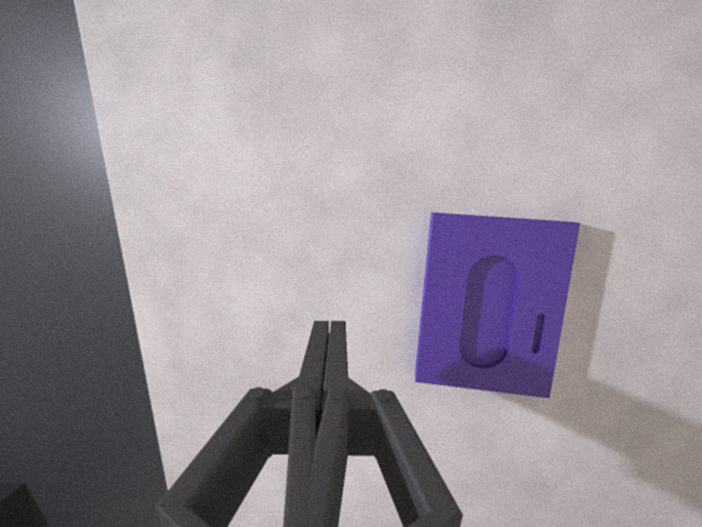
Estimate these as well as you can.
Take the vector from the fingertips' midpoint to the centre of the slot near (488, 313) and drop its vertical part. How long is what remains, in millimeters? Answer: approximately 73 millimeters
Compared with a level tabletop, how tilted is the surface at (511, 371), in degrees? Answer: approximately 0 degrees
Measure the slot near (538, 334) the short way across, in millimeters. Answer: approximately 4 millimeters
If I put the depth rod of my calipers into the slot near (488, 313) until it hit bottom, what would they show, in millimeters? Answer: approximately 4 millimeters
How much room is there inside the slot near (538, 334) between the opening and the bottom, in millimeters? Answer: approximately 4 millimeters
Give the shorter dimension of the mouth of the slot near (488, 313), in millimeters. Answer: approximately 24 millimeters
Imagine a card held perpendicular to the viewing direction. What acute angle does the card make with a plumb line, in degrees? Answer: approximately 77 degrees
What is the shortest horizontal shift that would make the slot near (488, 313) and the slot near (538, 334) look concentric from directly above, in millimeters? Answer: approximately 26 millimeters
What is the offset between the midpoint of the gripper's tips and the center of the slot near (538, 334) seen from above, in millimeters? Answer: approximately 97 millimeters
